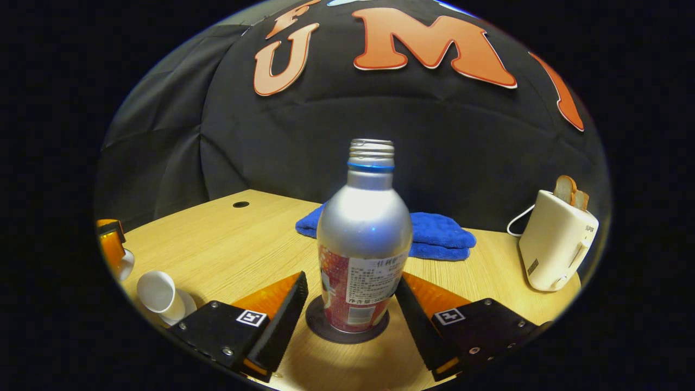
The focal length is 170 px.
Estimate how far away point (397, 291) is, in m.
0.128
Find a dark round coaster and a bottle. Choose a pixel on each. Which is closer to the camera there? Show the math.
Dark round coaster: pixel (324, 330), depth ≈ 12.8 cm
Bottle: pixel (365, 224), depth ≈ 8.6 cm
Compare the depths: 8.6 < 12.8
Answer: bottle
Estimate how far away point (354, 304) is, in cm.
10.2
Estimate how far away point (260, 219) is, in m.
0.408
